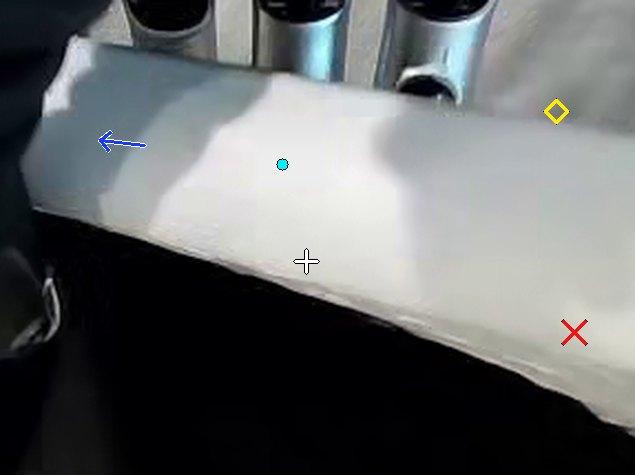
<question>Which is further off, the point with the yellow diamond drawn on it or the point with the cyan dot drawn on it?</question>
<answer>the point with the yellow diamond drawn on it</answer>
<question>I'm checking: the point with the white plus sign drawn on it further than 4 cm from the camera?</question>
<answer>yes</answer>
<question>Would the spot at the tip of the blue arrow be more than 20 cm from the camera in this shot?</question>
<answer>no</answer>
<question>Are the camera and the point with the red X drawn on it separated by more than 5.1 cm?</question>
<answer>yes</answer>
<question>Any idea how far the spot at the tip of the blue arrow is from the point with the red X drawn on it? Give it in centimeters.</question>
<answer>6.6 cm</answer>
